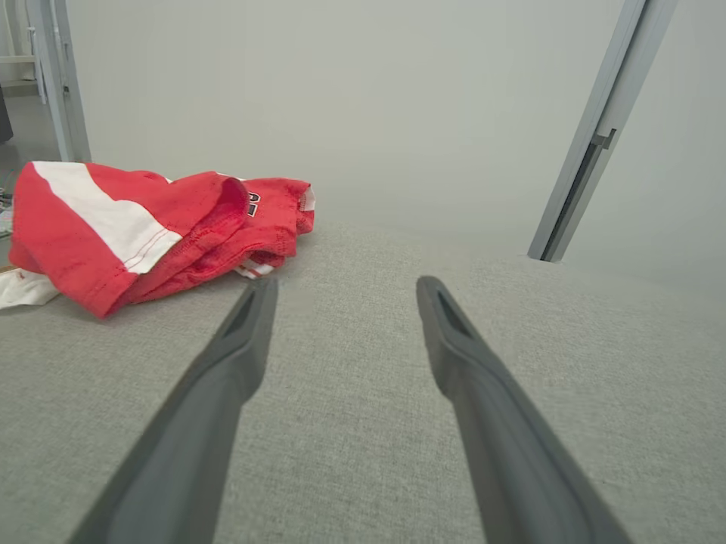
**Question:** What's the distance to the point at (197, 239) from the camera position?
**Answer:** 0.282 metres

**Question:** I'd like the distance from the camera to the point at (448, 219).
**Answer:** 0.736 metres

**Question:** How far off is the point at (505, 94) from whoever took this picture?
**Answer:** 0.616 metres

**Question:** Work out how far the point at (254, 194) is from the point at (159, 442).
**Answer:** 0.313 metres

